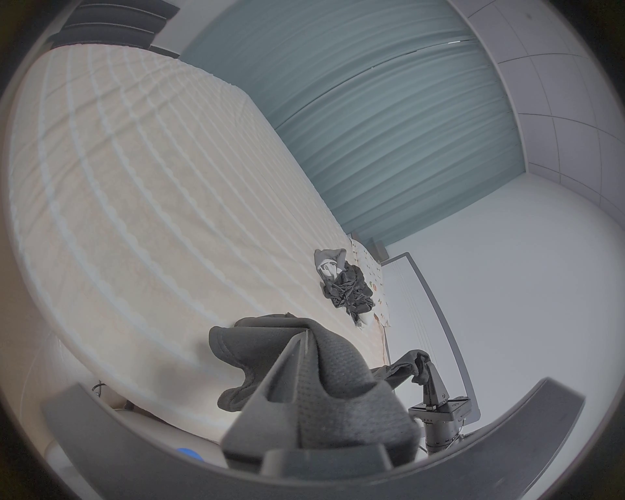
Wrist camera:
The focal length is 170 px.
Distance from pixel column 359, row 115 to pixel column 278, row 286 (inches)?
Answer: 64.1 inches
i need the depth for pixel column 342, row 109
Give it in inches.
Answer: 48.6 inches
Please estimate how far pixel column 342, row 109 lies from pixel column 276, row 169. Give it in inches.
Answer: 42.3 inches
